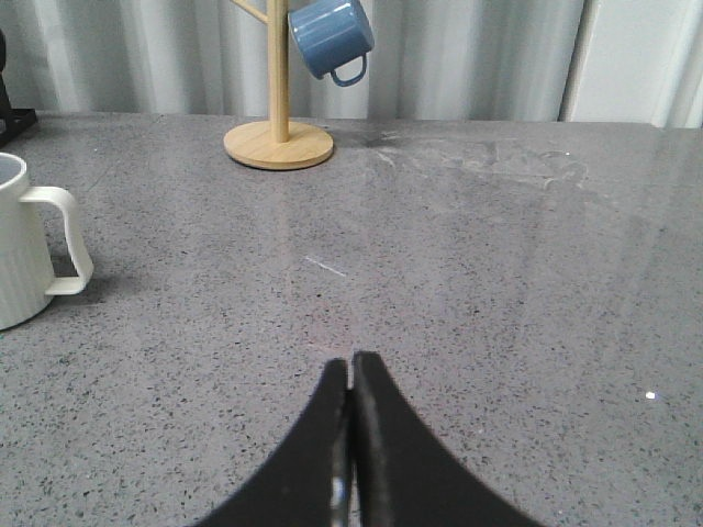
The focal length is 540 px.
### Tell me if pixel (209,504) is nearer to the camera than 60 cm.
Yes

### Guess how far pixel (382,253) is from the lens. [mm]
448 mm

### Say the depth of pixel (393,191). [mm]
550 mm

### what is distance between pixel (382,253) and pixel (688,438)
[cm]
24.0 cm

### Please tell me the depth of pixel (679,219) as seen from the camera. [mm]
515 mm

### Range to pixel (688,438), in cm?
29.4 cm

